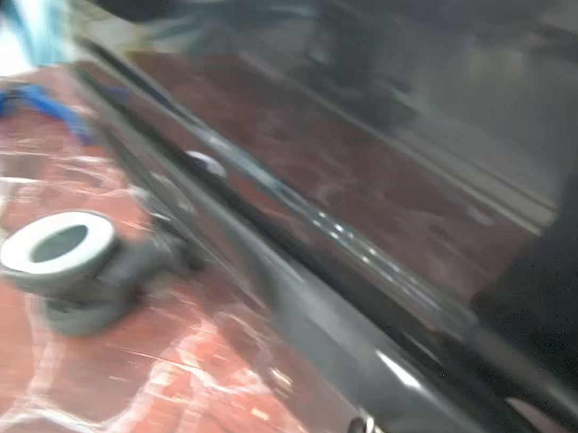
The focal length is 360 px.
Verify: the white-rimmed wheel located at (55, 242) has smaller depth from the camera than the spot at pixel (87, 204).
yes

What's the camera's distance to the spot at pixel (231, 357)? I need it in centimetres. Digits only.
22.8

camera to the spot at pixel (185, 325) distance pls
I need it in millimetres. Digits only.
248

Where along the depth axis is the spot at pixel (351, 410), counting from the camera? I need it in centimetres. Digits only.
19.8

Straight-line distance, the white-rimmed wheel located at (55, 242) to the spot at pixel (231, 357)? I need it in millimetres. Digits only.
119

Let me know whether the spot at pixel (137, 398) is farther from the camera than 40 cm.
no

